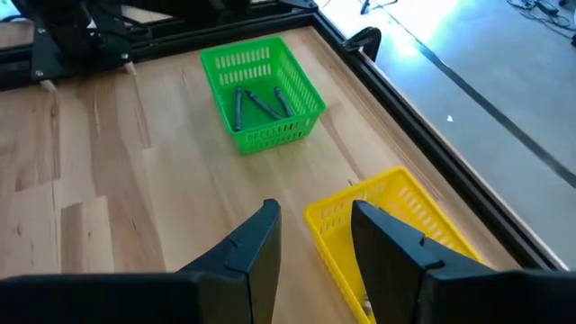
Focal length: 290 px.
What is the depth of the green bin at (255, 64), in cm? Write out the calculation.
Actual size ≈ 12.6 cm
Edges: (218, 106), (305, 75)
Size in pixels = √((305 − 218)² + (106 − 75)²) = 92 px
Distance from the camera = focal length × actual size / size in pixels = 290 × 12.6 / 92 = 39.7 cm
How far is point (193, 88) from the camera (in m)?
0.416
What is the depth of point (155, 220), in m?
0.301
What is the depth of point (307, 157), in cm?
35.7
